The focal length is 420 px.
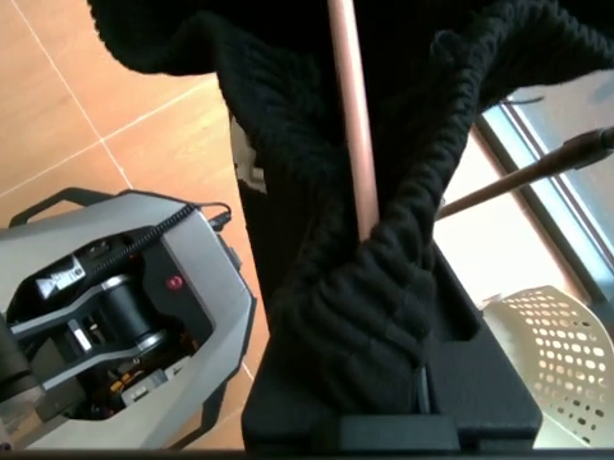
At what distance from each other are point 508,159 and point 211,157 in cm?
82.8

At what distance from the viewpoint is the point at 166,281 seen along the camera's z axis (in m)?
0.791

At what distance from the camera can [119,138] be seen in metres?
1.075

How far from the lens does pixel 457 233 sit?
114.5cm

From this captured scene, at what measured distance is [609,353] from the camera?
0.923m

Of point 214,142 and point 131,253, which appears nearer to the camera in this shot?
point 131,253

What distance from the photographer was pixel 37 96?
107.5 centimetres

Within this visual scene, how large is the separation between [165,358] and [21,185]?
58.6 cm

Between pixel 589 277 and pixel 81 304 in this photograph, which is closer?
pixel 81 304

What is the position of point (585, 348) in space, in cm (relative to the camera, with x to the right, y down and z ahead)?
(69.0, 29.4, 98.3)

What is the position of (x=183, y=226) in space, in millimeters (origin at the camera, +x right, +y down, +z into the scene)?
(-235, -6, 799)

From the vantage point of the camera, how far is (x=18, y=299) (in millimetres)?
853

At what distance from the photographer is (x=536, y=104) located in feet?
3.694

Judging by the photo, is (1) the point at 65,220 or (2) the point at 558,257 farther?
(2) the point at 558,257

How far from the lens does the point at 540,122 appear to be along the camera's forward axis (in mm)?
1129

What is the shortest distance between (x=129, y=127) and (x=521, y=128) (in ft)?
3.500

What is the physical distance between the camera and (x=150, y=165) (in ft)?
3.516

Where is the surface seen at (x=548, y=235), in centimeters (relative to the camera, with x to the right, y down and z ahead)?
(69.9, 1.7, 116.0)

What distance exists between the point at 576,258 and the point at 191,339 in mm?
1046

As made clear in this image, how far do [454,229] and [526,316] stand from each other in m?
0.293

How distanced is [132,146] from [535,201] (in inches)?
43.59
